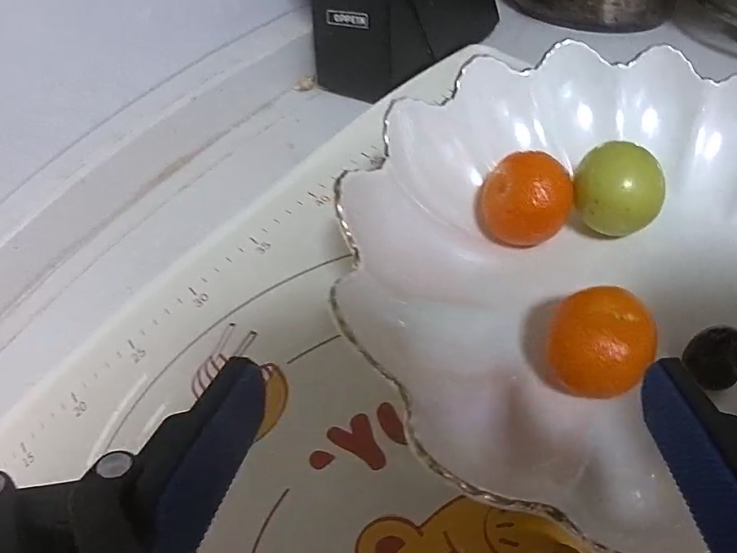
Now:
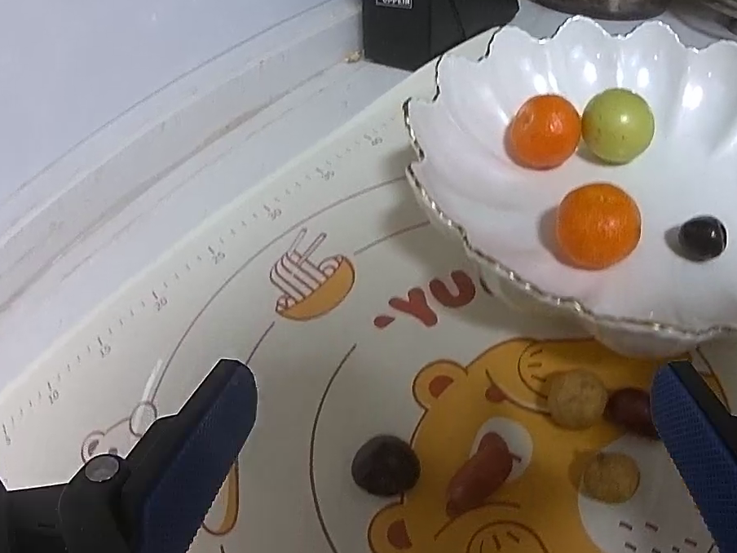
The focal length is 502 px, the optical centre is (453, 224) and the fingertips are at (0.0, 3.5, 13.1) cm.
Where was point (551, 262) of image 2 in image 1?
[535, 385]
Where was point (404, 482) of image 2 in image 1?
out of view
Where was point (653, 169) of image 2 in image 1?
[662, 240]
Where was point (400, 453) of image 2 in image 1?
out of view
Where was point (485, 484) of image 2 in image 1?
out of view
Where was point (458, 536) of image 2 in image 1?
out of view
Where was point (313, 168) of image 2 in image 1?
[247, 238]
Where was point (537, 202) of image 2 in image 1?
[518, 297]
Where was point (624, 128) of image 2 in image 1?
[627, 197]
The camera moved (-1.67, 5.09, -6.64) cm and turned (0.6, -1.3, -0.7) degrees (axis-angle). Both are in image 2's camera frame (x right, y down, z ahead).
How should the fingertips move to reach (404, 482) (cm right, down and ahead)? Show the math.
Match in image 1: out of view, so can't triangulate
Estimated depth ≈ 18.3 cm
Right of the camera ≈ -2.0 cm
Down from the camera ≈ 10.4 cm
Offset = (right, down, depth) - fingertips = (-2.0, 10.4, 18.3) - (0.0, 3.5, 13.1) = (-2.0, 6.9, 5.2) cm
Between the fingers? no
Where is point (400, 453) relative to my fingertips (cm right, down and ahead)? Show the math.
Match in image 1: out of view, so can't triangulate
Estimated depth ≈ 18.6 cm
Right of the camera ≈ -2.1 cm
Down from the camera ≈ 9.2 cm
Offset = (right, down, depth) - fingertips = (-2.1, 9.2, 18.6) - (0.0, 3.5, 13.1) = (-2.1, 5.7, 5.5) cm
Between the fingers? no
